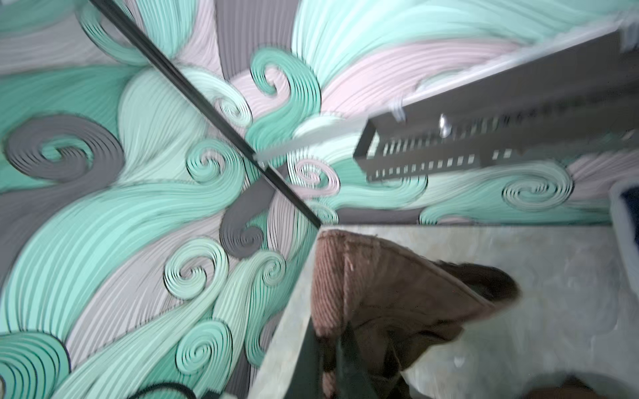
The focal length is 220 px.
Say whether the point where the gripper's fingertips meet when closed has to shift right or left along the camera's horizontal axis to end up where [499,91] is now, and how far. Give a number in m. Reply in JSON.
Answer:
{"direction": "right", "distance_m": 0.259}

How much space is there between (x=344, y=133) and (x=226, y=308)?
0.62 m

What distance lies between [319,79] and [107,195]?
55.8 cm

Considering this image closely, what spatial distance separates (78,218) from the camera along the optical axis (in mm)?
496

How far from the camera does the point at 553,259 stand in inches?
18.49

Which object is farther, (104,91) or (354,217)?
(354,217)

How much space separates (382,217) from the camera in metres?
0.79

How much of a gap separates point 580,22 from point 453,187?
349 millimetres

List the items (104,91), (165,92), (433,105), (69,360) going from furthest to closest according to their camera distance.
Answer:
(165,92) > (104,91) > (69,360) > (433,105)

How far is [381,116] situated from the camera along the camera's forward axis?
450 mm

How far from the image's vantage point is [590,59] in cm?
27.7

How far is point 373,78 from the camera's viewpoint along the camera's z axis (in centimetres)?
43.7

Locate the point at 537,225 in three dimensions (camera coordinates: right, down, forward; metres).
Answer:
(0.488, 0.063, 0.523)

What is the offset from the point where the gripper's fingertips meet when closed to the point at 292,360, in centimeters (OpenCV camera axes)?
(-10.8, 41.2, 57.9)

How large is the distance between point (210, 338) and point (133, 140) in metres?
0.56

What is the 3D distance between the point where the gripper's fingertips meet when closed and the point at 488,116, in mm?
412

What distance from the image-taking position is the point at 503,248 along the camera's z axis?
53.6cm

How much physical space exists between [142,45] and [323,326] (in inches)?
31.45

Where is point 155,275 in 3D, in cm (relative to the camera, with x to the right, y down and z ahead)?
(-45.3, 19.4, 58.7)

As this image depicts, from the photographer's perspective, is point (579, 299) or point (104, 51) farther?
point (104, 51)

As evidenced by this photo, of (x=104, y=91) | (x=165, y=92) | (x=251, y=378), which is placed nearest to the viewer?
(x=104, y=91)

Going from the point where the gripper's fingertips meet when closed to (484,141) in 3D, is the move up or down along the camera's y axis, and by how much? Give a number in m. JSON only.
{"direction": "up", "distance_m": 0.114}

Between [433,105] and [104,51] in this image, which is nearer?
[433,105]

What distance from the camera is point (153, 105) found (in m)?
0.60

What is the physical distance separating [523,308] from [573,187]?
0.25 metres

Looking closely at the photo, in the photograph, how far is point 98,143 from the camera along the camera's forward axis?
52.6 cm

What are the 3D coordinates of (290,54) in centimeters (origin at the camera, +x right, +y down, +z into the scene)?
(-8.0, -27.6, 46.6)
